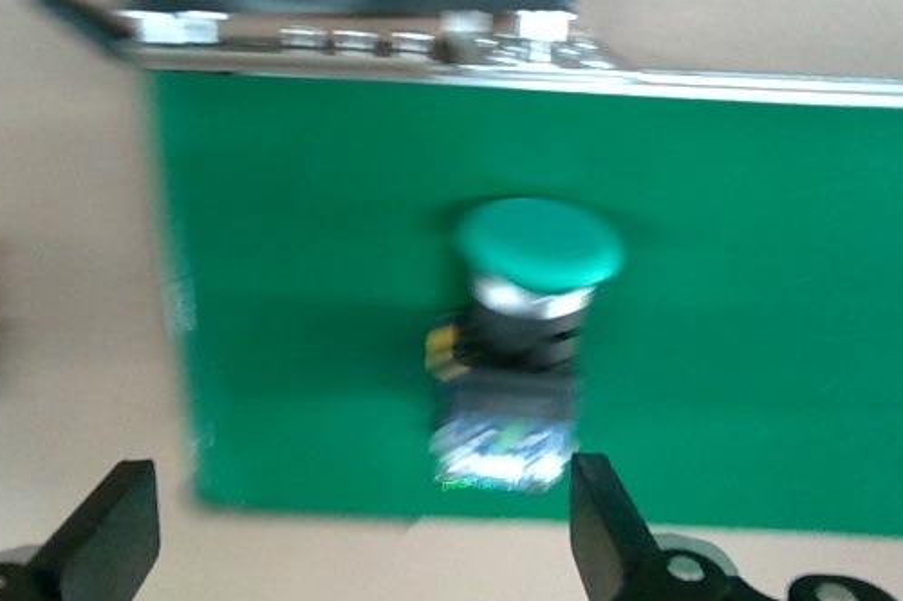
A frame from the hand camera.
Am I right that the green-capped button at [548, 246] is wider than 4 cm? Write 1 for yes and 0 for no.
0

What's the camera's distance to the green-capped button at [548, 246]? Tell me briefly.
Maybe 18.6 cm.

